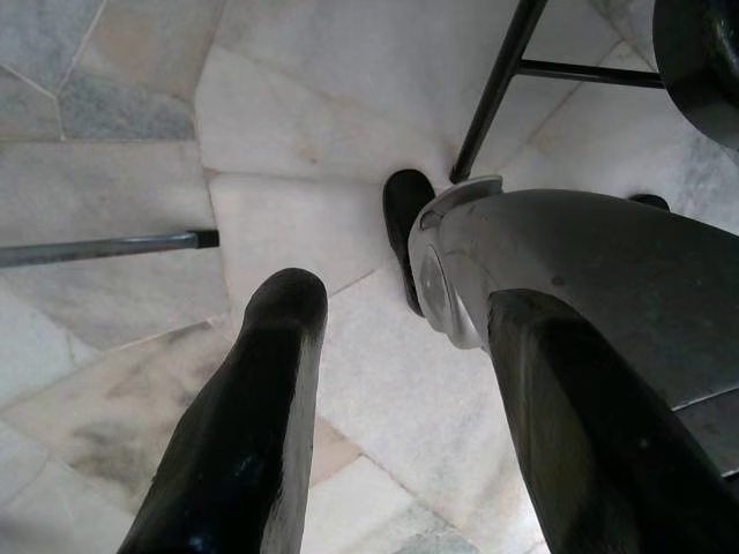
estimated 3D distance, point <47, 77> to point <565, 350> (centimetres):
70.1
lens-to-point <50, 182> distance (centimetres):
59.3
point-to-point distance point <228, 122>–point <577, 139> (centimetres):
43.6
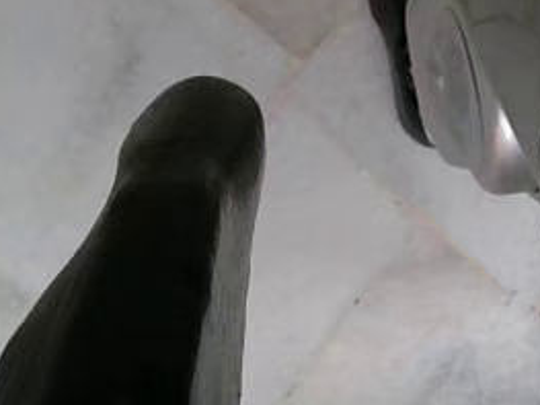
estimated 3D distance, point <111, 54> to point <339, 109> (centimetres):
17.2
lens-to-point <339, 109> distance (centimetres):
61.9
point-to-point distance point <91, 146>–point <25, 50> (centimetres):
8.6
